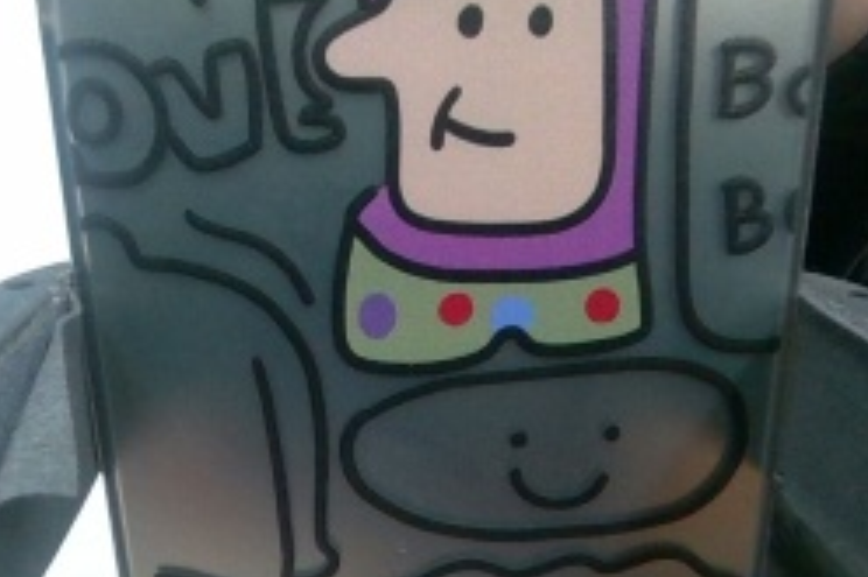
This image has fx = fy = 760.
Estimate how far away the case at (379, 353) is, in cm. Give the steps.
Real size ~ 7.4 cm
Edge pixels: (92, 353), (778, 353)
Size in pixels = 778 - 92 = 686 px
Distance = focal length * real size / size in pixels = 760 * 7.4 / 686 = 8.2 cm
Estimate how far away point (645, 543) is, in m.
0.089
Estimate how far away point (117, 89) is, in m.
0.073
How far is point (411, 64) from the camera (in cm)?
7.2
